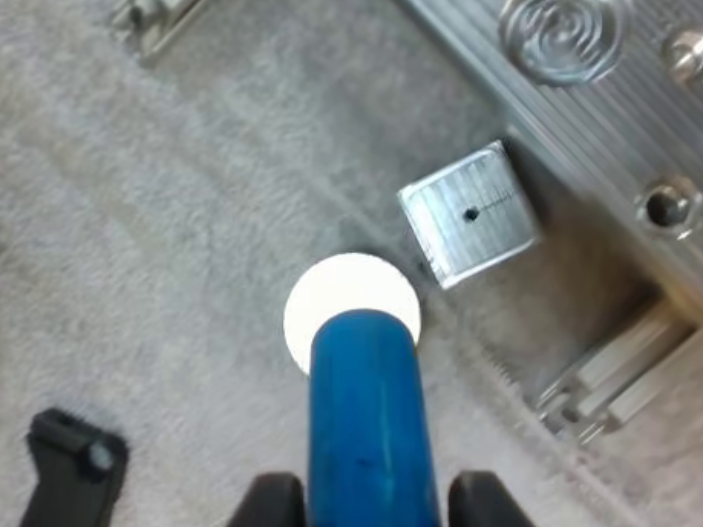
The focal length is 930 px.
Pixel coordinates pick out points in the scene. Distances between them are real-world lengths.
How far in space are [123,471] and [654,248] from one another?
224 mm

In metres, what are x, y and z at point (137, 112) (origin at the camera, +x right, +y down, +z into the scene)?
(-0.087, -0.061, 0.377)

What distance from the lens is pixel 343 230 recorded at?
368 millimetres

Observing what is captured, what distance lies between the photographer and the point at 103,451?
37.4cm

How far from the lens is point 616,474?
14.05 inches

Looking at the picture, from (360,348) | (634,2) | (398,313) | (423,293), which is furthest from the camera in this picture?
(423,293)

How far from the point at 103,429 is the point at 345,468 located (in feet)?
0.964

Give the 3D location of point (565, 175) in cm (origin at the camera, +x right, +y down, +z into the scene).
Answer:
(6.9, -2.8, 30.3)

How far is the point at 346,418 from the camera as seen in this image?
119 mm

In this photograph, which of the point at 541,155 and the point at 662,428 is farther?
the point at 662,428

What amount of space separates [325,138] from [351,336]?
241mm

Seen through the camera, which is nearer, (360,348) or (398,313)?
(360,348)

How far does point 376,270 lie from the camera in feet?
1.114

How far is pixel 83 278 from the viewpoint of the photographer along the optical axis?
15.07 inches

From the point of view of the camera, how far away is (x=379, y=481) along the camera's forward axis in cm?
10.8

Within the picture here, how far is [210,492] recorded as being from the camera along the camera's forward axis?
0.379 meters

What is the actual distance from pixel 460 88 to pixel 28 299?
0.643 feet

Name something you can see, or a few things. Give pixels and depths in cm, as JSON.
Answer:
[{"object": "square block", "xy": [469, 213], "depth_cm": 33.3}]
